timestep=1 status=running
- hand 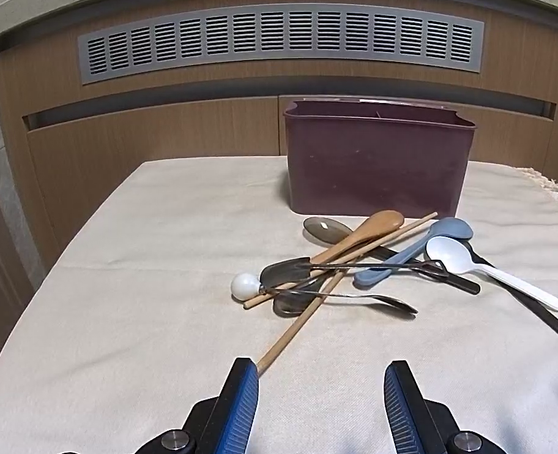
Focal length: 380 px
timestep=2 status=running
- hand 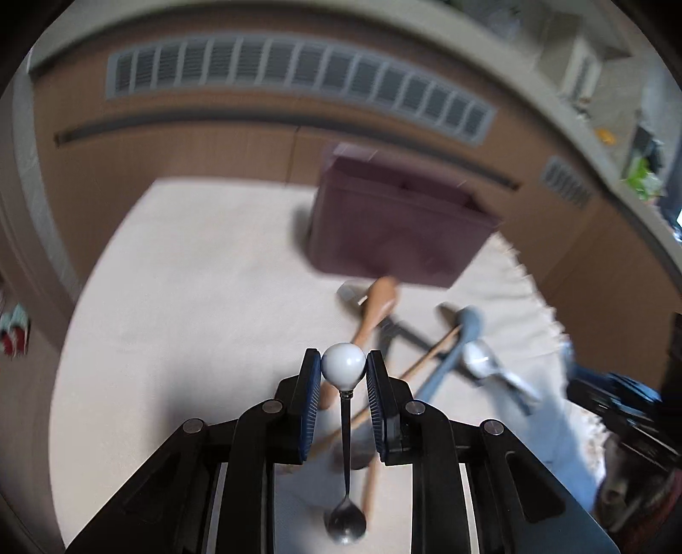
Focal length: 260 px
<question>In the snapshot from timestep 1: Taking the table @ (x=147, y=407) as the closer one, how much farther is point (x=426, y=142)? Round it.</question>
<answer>14 cm.</answer>
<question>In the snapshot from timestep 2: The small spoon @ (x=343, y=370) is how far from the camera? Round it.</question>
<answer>11 cm.</answer>
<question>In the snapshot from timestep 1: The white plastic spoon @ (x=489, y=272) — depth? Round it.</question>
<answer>28 cm.</answer>
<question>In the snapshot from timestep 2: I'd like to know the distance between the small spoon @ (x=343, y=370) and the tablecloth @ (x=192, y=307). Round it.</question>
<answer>15 cm.</answer>
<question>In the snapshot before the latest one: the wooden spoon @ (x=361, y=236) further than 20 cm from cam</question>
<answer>Yes.</answer>
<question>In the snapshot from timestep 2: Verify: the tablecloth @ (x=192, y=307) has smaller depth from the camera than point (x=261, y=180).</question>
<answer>Yes.</answer>
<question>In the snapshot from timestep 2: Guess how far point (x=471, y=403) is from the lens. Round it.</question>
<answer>20 cm.</answer>
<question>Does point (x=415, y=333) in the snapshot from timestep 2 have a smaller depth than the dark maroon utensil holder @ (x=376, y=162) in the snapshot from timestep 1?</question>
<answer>Yes.</answer>
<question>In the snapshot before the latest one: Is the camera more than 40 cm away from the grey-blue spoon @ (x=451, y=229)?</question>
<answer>No.</answer>
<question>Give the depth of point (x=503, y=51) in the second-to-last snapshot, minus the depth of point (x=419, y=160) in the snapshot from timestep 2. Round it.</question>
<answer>7 cm.</answer>
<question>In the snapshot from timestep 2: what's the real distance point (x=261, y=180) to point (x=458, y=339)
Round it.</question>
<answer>34 cm.</answer>
